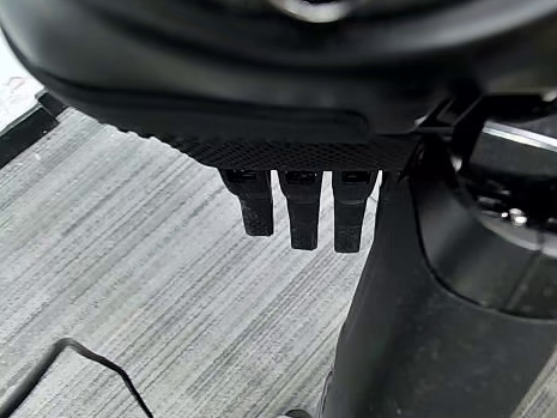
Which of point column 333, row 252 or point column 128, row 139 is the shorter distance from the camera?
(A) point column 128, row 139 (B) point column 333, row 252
(B)
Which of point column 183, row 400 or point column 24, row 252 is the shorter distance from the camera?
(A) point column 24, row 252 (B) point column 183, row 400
(B)
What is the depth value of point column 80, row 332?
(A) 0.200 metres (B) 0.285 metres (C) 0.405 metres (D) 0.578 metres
(D)
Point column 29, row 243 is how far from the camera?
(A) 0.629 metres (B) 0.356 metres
(A)
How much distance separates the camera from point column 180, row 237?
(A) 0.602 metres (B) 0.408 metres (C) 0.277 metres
(A)
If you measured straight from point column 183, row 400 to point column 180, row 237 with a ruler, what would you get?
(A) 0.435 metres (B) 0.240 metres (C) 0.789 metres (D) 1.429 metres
(B)
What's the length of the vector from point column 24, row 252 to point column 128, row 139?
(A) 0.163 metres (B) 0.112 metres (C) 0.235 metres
(C)
